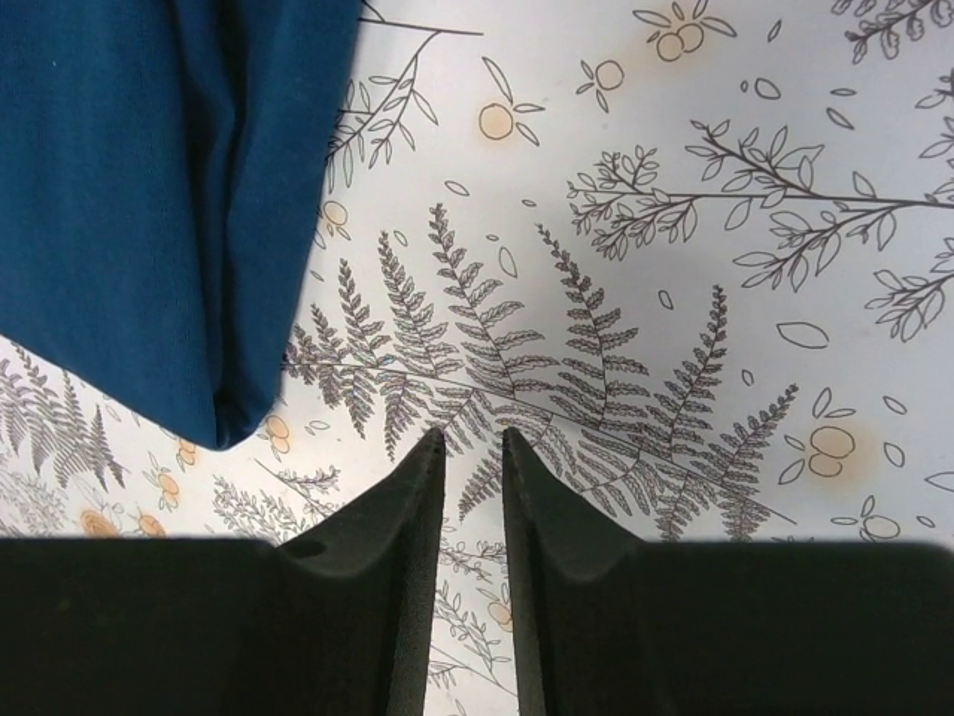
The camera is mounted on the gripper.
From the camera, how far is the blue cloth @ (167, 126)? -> 14.4 cm or so.
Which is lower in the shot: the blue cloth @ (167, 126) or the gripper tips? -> The gripper tips are lower in the shot.
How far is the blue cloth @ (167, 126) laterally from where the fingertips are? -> About 7.6 cm left, I think.
